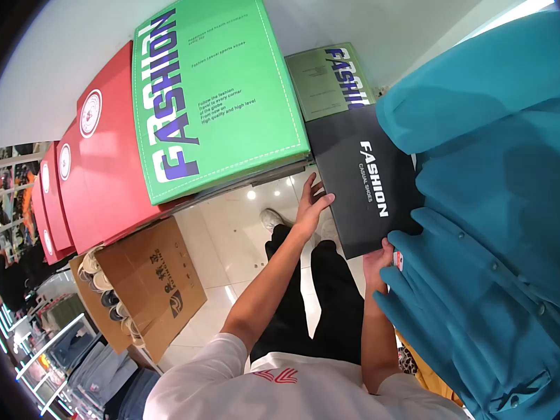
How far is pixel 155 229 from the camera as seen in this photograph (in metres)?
1.163

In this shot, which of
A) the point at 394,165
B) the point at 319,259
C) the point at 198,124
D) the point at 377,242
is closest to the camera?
the point at 198,124

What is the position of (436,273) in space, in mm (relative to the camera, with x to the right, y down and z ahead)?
(249, 103, 268)

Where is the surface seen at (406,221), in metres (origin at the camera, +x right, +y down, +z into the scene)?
(0.290, 0.025, 0.436)

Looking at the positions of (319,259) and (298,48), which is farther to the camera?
(319,259)

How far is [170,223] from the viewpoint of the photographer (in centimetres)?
133.0

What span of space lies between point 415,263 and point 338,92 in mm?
469

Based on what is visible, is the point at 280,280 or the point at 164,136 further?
the point at 280,280

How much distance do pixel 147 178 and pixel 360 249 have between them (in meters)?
0.447

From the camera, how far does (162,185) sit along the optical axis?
24.1 cm

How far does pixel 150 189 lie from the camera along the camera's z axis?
24.4cm

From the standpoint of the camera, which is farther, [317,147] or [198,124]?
[317,147]

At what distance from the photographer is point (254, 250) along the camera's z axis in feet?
4.376

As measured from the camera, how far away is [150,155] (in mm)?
238

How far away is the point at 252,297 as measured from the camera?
0.397 metres

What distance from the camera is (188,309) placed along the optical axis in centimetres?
121.3

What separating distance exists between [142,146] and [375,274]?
543 mm

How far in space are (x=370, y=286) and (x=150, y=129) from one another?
55.7 centimetres

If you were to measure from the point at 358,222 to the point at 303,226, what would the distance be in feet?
0.417

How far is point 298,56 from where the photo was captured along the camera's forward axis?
20.13 inches

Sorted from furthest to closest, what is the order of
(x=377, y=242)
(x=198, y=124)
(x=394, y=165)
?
(x=377, y=242) → (x=394, y=165) → (x=198, y=124)

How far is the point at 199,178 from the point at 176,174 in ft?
0.114

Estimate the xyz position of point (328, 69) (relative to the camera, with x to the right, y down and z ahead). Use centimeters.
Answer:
(12.5, -39.7, 50.1)
